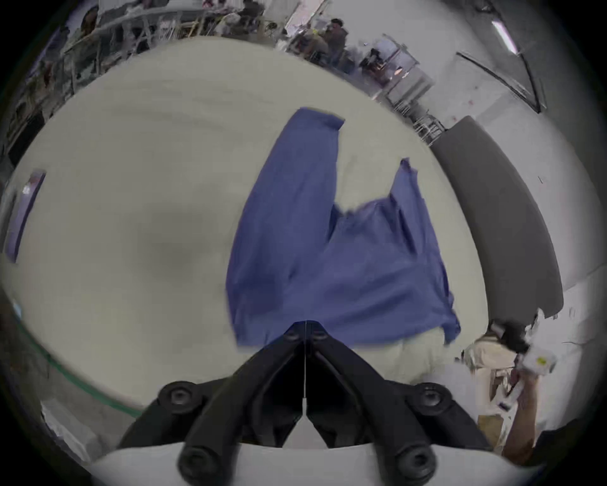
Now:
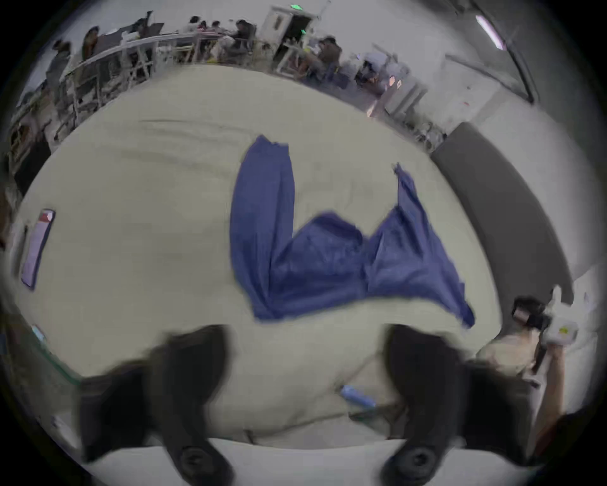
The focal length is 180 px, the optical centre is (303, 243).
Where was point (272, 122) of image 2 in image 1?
[276, 92]
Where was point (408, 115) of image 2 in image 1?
[411, 107]
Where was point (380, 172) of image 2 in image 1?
[382, 152]
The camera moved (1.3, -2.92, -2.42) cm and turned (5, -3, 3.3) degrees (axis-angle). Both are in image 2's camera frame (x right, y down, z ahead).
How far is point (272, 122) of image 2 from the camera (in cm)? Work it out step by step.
Same point in image 1: (276, 92)
Lens distortion: too large to triangulate
Depth by eye ≈ 45.0 cm
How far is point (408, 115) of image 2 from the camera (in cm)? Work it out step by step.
Same point in image 1: (411, 107)
Lens distortion: too large to triangulate
Depth by eye ≈ 453.0 cm
